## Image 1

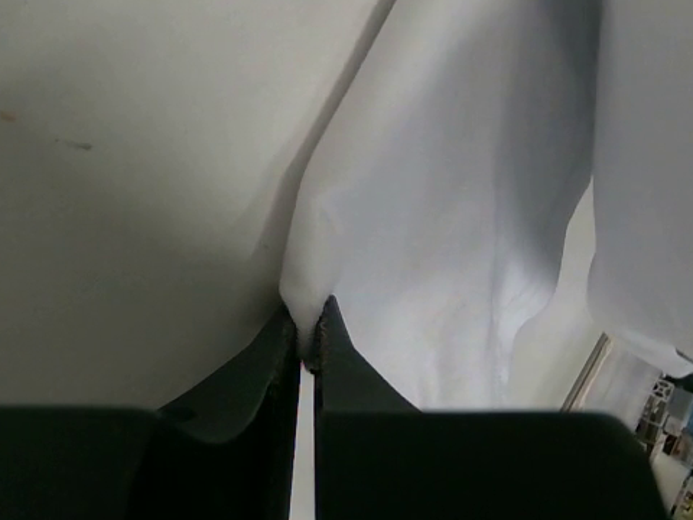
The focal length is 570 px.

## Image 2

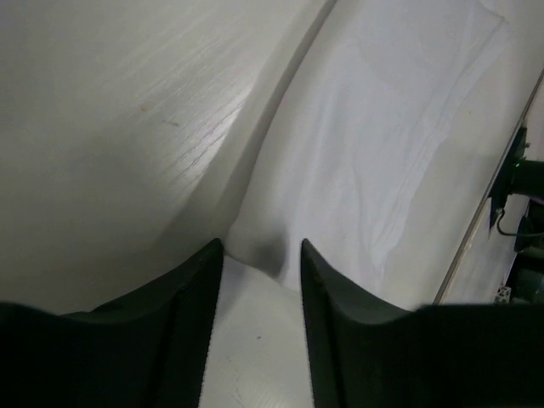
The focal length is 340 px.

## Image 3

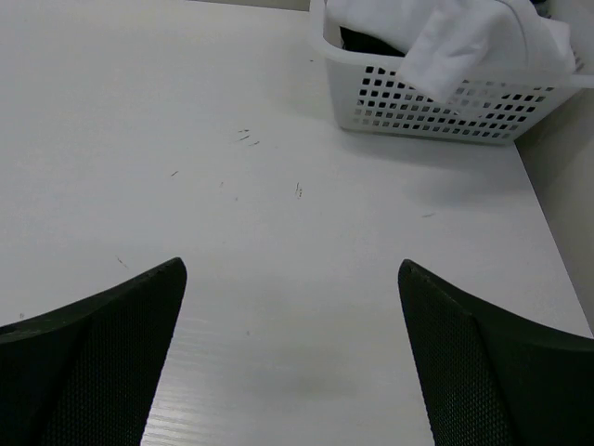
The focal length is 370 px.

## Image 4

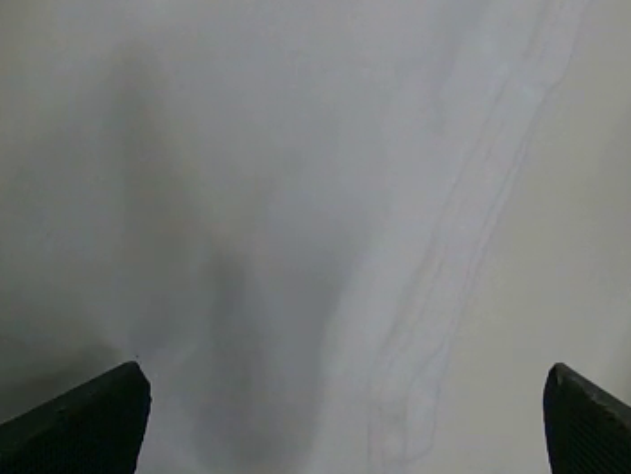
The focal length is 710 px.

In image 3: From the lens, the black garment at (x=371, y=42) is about thirty-seven centimetres away.
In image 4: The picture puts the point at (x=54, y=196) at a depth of sixteen centimetres.
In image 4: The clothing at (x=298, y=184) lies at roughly nineteen centimetres from the camera.
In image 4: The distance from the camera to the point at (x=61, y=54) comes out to fifteen centimetres.
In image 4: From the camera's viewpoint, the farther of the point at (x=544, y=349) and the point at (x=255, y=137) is the point at (x=544, y=349).
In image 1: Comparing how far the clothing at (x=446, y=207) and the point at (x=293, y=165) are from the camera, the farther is the clothing at (x=446, y=207).
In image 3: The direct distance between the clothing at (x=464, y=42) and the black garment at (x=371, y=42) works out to fifteen centimetres.
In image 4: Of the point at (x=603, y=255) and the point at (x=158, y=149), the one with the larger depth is the point at (x=603, y=255).
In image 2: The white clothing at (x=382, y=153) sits twenty-three centimetres from the camera.
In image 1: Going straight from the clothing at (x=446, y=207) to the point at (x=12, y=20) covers thirteen centimetres.
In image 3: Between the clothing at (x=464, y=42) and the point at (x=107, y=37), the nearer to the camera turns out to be the clothing at (x=464, y=42).
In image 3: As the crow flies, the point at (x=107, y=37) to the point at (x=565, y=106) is fifty-four centimetres.
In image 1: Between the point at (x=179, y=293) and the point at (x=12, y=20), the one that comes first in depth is the point at (x=12, y=20).
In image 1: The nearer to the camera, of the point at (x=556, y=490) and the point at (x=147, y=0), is the point at (x=556, y=490).
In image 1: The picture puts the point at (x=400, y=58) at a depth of thirteen centimetres.
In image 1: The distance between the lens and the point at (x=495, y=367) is twenty-seven centimetres.
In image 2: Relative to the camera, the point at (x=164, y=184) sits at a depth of twelve centimetres.
